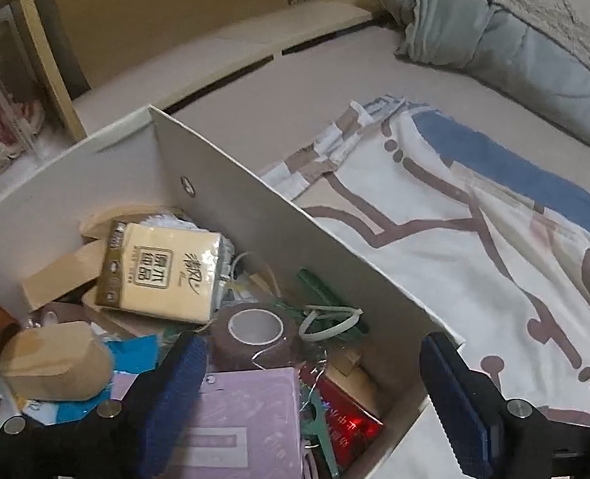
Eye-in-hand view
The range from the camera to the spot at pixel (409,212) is 0.32 m.
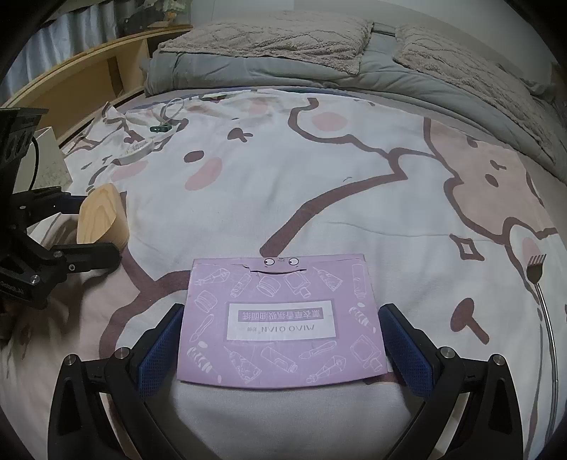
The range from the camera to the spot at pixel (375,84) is 0.44 m.
